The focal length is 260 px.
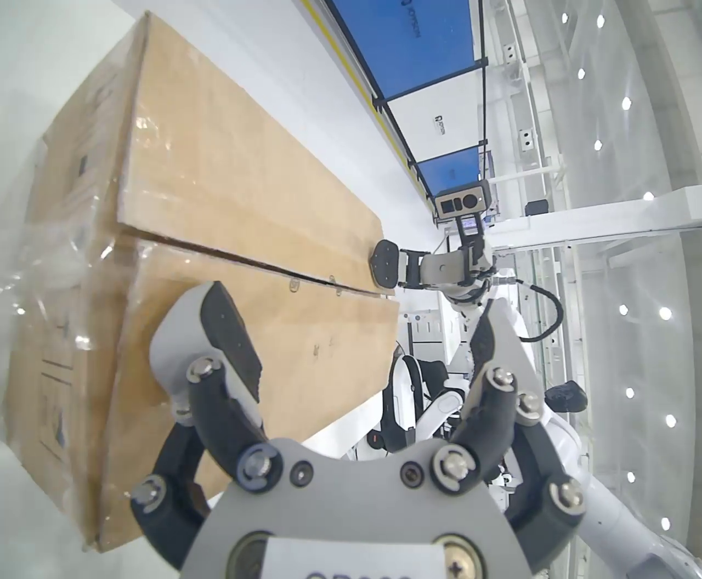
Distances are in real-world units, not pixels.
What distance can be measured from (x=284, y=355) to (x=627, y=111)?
6.578 m

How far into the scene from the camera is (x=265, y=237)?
6.56 inches

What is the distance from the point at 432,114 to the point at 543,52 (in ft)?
14.225

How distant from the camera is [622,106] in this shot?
3881 millimetres

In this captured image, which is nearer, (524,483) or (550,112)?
(524,483)

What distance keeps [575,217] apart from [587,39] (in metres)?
3.326

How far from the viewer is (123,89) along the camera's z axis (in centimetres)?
10.5

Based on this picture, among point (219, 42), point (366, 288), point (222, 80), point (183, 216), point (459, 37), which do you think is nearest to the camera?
point (183, 216)

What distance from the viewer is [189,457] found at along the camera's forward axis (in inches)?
2.86

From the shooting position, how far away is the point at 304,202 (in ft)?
0.692

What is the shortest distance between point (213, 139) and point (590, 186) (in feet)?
22.707

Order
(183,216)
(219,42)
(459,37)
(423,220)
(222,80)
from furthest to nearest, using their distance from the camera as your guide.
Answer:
1. (423,220)
2. (459,37)
3. (219,42)
4. (222,80)
5. (183,216)

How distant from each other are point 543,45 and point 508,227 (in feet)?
11.999

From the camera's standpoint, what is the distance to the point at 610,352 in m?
5.201

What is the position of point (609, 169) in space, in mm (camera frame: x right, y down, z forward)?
(4686, -2243, 4495)

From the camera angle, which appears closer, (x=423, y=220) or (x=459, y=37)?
(x=459, y=37)

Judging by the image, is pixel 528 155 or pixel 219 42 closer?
pixel 219 42

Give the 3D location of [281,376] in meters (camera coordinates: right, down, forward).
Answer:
(-0.051, 0.059, 0.176)

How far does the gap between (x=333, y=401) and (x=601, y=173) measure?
6.893m

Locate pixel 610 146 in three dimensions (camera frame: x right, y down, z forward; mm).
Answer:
(4625, -2625, 4366)

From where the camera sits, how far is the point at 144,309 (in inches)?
4.02

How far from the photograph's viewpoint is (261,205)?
0.549ft

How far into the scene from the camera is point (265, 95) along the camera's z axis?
132.0 cm
